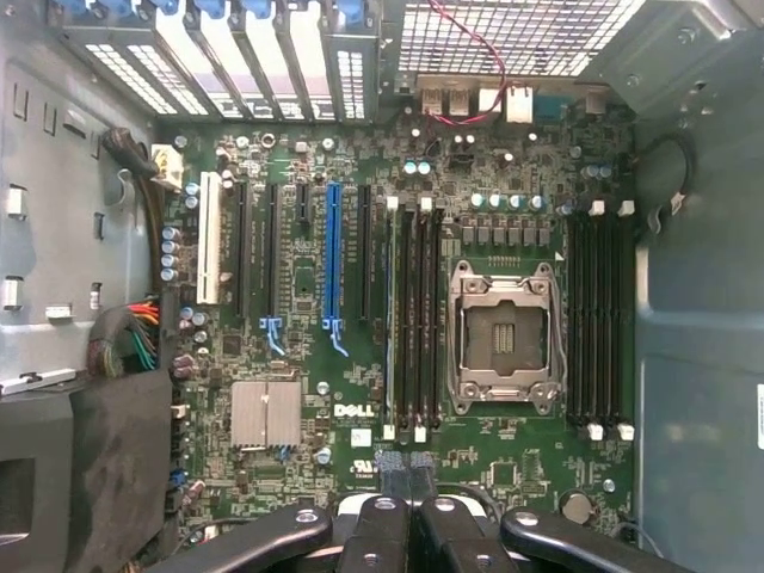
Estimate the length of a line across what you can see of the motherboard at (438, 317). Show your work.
Actual size ≈ 30.9 cm
Endpoints: (179, 317), (630, 317)
Size in the image = 630 − 179 = 451 px
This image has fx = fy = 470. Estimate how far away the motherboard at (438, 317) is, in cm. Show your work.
Distance = focal length × actual size / size in the image = 470 × 30.9 / 451 = 32.2 cm
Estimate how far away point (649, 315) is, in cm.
31.5
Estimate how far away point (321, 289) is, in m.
0.32
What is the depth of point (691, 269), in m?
0.28
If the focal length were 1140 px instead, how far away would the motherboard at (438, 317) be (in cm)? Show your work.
Distance = focal length × actual size / size in the image = 1140 × 30.9 / 451 = 78.1 cm
